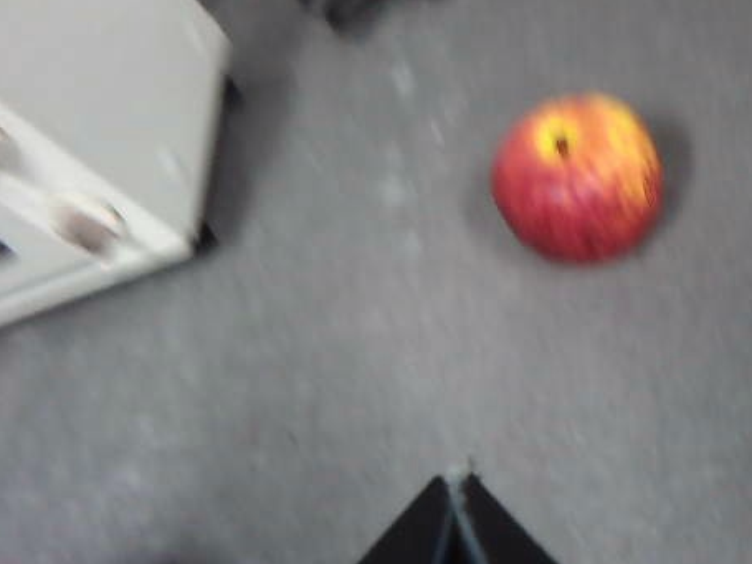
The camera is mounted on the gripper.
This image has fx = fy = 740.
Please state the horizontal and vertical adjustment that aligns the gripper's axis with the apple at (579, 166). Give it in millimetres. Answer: right: 54, up: 30
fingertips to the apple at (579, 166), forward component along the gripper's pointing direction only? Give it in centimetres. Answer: 21.7
